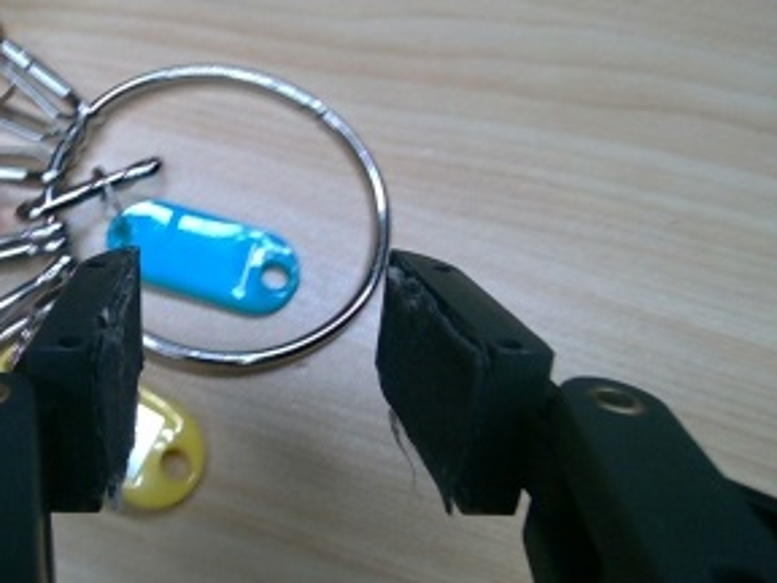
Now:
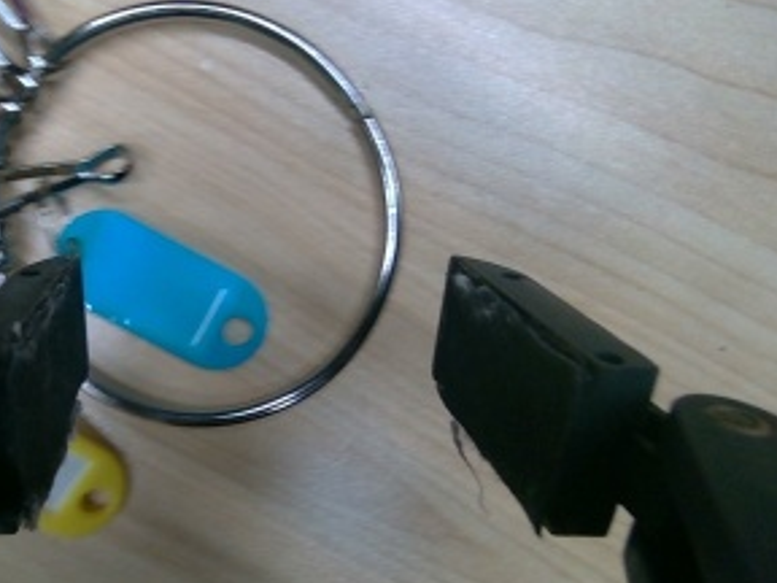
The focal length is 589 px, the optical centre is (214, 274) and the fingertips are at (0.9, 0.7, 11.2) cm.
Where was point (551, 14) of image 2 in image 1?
[429, 40]
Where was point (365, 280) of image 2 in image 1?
[368, 223]
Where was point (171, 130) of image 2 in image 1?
[185, 148]
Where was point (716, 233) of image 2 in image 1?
[614, 146]
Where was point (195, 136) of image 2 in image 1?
[204, 149]
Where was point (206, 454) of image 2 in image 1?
[267, 398]
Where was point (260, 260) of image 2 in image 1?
[279, 221]
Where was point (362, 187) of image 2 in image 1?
[341, 161]
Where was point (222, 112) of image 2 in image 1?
[220, 132]
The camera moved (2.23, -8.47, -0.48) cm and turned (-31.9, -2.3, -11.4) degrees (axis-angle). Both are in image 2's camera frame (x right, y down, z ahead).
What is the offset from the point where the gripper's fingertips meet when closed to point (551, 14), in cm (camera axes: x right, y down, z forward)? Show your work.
Match in image 1: (429, 40)
Lens distortion: small
Without the rotation = (429, 40) rotated by (31.9, 2.3, 11.4) degrees = (689, -437)
Parallax in y = -437 − 14 = -451 px
Pixels from centre = -437 − 274 = -711 px
Depth = (focal length × move down − pixels from centre × move ahead) ÷ parallax = (589 × (-8.47) − (-711) × (-0.48)) ÷ (-451) = (-4988.83 − 341.28) ÷ (-451) = -5330.11 ÷ (-451) = 11.8 cm
Right of the camera = (x − centre x) × depth ÷ focal length = (551 − 214) × 11.8 ÷ 589 = 6.8 cm
Down from the camera = (y − centre y) × depth ÷ focal length = (14 − 274) × 11.8 ÷ 589 = -5.2 cm
From the fingertips = (right, down, depth) − fingertips = (6.8, -5.2, 11.8) − (0.9, 0.7, 11.2) = (5.9, -5.9, 0.6) cm
Between the fingers? no
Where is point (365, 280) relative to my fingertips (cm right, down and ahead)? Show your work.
Match in image 1: (368, 223)
Lens distortion: small
Without the rotation = (368, 223) rotated by (31.9, 2.3, 11.4) degrees = (479, -121)
Parallax in y = -121 − 280 = -401 px
Pixels from centre = -121 − 274 = -395 px
Depth = (focal length × move down − pixels from centre × move ahead) ÷ parallax = (589 × (-8.47) − (-395) × (-0.48)) ÷ (-401) = (-4988.83 − 189.6) ÷ (-401) = -5178.43 ÷ (-401) = 12.9 cm
Right of the camera = (x − centre x) × depth ÷ focal length = (365 − 214) × 12.9 ÷ 589 = 3.3 cm
Down from the camera = (y − centre y) × depth ÷ focal length = (280 − 274) × 12.9 ÷ 589 = 0.1 cm
From the fingertips = (right, down, depth) − fingertips = (3.3, 0.1, 12.9) − (0.9, 0.7, 11.2) = (2.4, -0.6, 1.7) cm
Between the fingers? no
